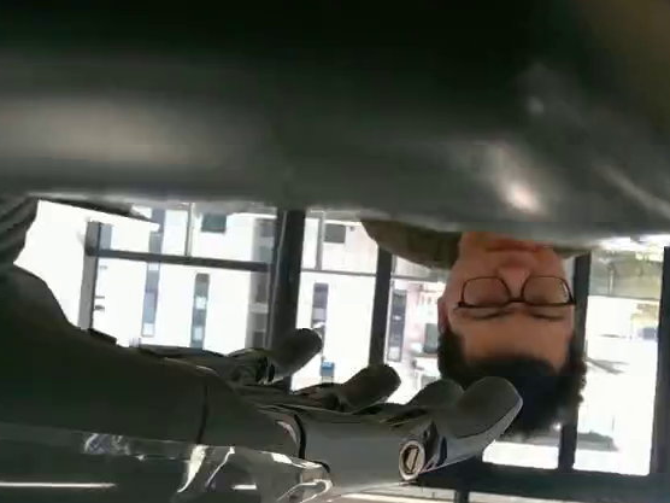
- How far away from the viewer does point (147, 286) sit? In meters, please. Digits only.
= 3.459
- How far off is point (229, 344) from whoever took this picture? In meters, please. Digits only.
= 3.372
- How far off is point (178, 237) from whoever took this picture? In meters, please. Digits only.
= 3.444
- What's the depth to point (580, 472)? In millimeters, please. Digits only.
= 2860
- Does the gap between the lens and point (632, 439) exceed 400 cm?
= no
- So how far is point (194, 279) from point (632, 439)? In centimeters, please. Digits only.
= 279.4
